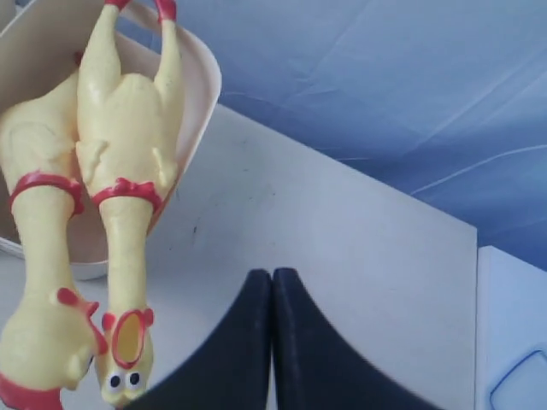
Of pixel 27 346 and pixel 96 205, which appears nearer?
pixel 27 346

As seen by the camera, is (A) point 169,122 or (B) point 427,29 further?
(B) point 427,29

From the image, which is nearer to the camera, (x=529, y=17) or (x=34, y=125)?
(x=34, y=125)

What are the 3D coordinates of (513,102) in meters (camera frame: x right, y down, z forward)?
(0.330, -0.116, 0.583)

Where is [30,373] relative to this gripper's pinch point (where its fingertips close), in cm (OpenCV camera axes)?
(-13.1, 7.0, 11.0)

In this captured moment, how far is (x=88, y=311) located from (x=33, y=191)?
10.2cm

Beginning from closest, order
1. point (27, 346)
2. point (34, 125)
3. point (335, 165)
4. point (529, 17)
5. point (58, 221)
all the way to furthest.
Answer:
point (27, 346), point (58, 221), point (34, 125), point (529, 17), point (335, 165)

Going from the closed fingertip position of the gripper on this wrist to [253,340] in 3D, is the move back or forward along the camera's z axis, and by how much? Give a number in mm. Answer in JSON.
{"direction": "back", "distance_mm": 40}

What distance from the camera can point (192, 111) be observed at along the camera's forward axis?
0.422 m

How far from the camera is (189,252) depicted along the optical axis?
1.646 ft

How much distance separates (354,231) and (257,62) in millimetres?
307

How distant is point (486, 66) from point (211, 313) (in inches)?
18.11

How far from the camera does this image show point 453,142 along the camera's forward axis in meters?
0.695

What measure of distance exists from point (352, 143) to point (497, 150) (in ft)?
0.767

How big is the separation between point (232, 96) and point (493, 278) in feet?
1.736

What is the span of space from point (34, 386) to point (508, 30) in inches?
21.87

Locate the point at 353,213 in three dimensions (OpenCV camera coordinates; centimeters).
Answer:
(11.9, 4.0, 61.9)

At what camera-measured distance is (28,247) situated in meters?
0.288

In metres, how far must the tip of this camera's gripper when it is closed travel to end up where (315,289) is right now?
0.448

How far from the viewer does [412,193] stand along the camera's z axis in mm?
862

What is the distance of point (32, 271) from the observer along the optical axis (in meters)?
0.273

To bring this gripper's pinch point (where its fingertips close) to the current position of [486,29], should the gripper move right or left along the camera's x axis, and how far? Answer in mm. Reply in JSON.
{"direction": "right", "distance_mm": 250}

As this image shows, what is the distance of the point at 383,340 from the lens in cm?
56.7

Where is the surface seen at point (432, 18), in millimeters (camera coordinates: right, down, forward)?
(190, -201, 505)

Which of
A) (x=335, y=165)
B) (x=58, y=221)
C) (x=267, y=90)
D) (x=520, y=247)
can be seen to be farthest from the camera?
(x=520, y=247)

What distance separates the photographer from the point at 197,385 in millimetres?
65

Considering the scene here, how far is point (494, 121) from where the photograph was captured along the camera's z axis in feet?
2.060
